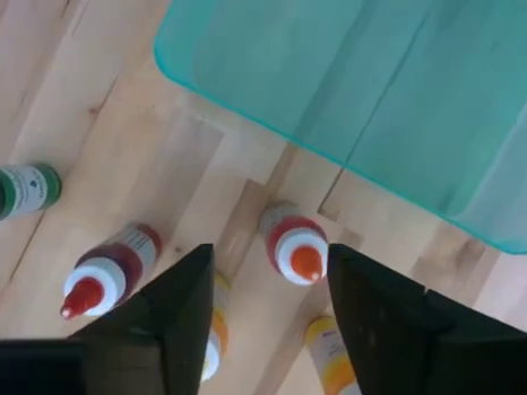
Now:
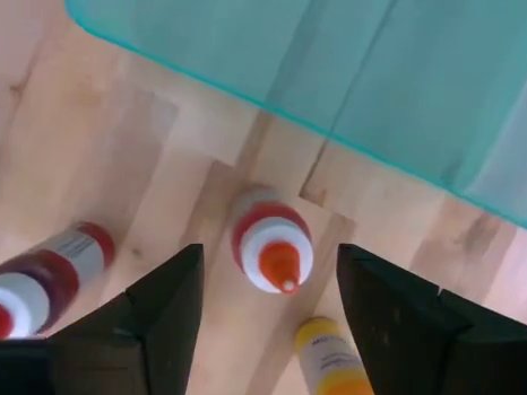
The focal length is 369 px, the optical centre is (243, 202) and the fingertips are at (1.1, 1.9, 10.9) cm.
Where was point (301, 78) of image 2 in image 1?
[324, 118]
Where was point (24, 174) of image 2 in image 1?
[93, 180]
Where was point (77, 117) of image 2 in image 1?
[140, 137]
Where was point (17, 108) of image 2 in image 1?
[92, 127]
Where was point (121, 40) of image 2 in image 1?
[184, 80]
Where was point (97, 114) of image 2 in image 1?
[157, 136]
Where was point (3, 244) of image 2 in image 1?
[70, 236]
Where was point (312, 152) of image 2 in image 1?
[330, 179]
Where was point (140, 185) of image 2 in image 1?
[186, 195]
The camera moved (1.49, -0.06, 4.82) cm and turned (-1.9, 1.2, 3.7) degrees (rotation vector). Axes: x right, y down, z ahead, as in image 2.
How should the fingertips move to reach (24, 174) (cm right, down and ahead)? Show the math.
Same point in image 1: (93, 180)
Lens distortion: small
With the camera's turn undone = (93, 180) rotated by (1.9, -1.2, -3.7) degrees = (82, 178)
Parallax in x = 82 - 24 = 58 px
Pixels from centre = 82 - 243 = -161 px
Depth = (focal length * move right - pixels from centre * move ahead) / parallax = (369 * 1.49 - (-161) * 4.82) / 58 = (549.81 - (-776.02)) / 58 = 1325.83 / 58 = 22.9 cm
Right of the camera = (x - centre x) * depth / focal length = (24 - 243) * 22.9 / 369 = -13.6 cm
Down from the camera = (y - centre y) * depth / focal length = (174 - 202) * 22.9 / 369 = -1.7 cm
From the fingertips = (right, down, depth) - fingertips = (-13.6, -1.7, 22.9) - (1.1, 1.9, 10.9) = (-14.7, -3.6, 12.0) cm
If I closed now, would that point be between the fingertips? no
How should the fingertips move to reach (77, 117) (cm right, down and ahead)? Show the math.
Same point in image 1: (140, 137)
Lens distortion: small
With the camera's turn undone = (140, 137) rotated by (1.9, -1.2, -3.7) degrees = (127, 131)
Parallax in x = 127 - 77 = 50 px
Pixels from centre = 127 - 243 = -116 px
Depth = (focal length * move right - pixels from centre * move ahead) / parallax = (369 * 1.49 - (-116) * 4.82) / 50 = (549.81 - (-559.12)) / 50 = 1108.93 / 50 = 22.2 cm
Right of the camera = (x - centre x) * depth / focal length = (77 - 243) * 22.2 / 369 = -10.0 cm
Down from the camera = (y - centre y) * depth / focal length = (117 - 202) * 22.2 / 369 = -5.1 cm
From the fingertips = (right, down, depth) - fingertips = (-10.0, -5.1, 22.2) - (1.1, 1.9, 10.9) = (-11.1, -7.0, 11.3) cm
If I closed now, would that point be between the fingertips? no
